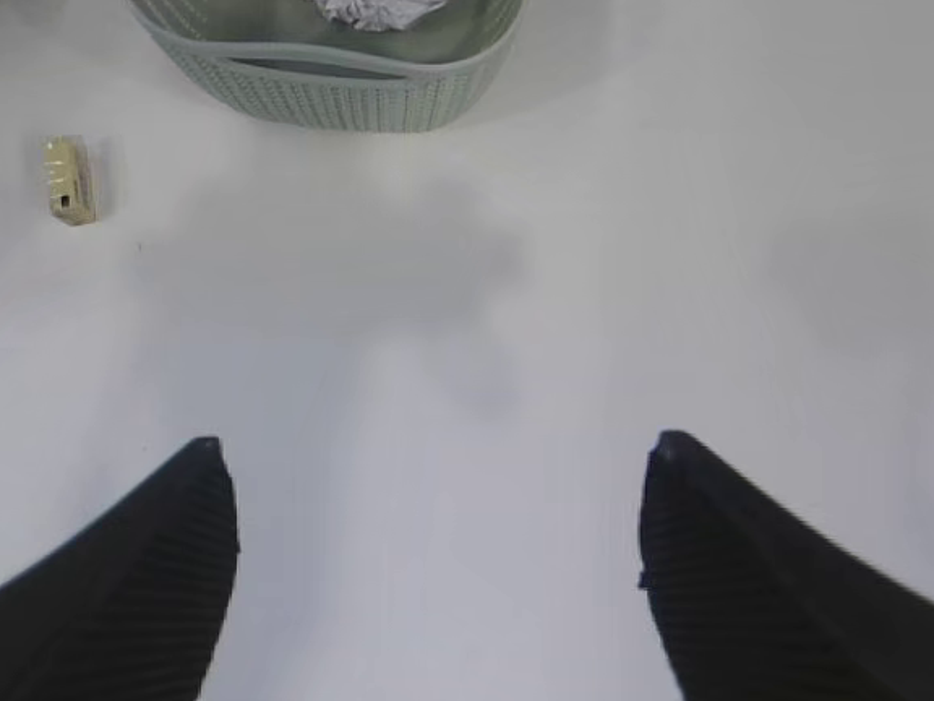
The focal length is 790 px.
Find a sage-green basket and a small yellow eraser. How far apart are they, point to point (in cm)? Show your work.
Sage-green basket: pixel (247, 70), depth ≈ 28.7 cm
Small yellow eraser: pixel (67, 171), depth ≈ 33.7 cm
Offset across the image ≈ 9.2 cm
Depth offset = 33.7 − 28.7 = 5.0 cm
Distance = √(offset across the image² + depth offset²) = √(9.2² + 5.0²) = 10.5 cm
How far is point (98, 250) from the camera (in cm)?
35.1
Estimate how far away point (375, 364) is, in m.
0.34
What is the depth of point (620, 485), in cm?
33.8
